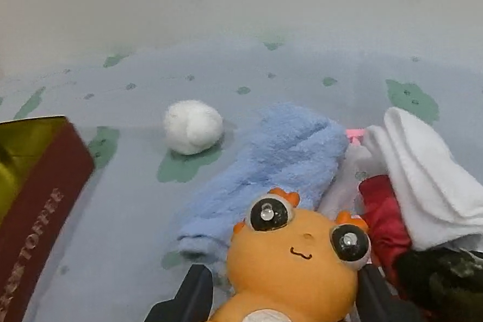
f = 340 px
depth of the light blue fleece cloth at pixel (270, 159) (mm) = 183
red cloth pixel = (386, 219)
